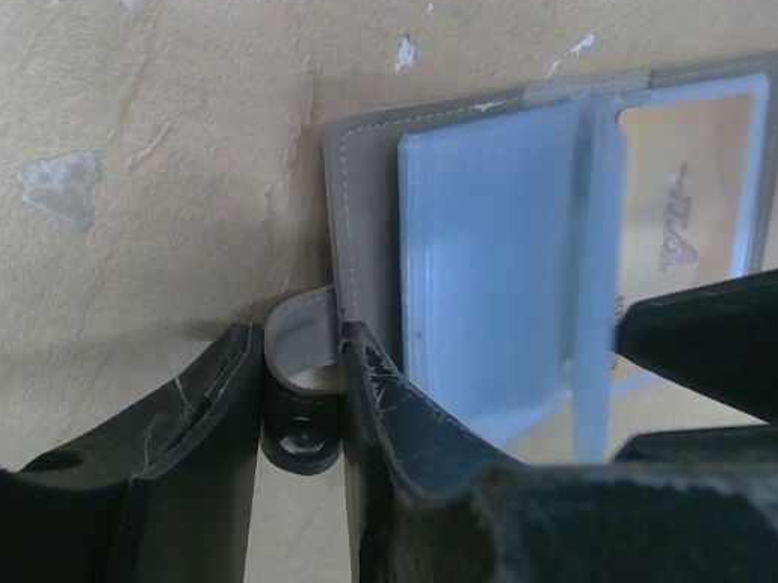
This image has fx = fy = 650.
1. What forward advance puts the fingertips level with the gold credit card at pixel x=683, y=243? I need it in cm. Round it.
5 centimetres
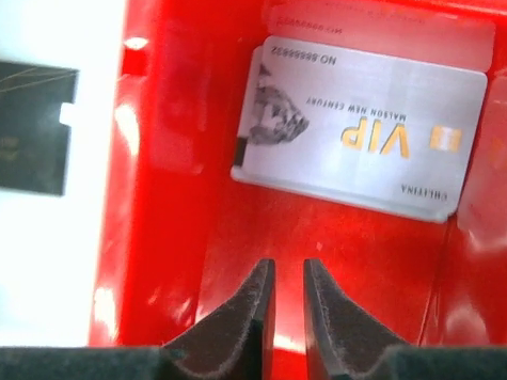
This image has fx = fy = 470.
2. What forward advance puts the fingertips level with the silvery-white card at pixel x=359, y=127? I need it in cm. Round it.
6 centimetres
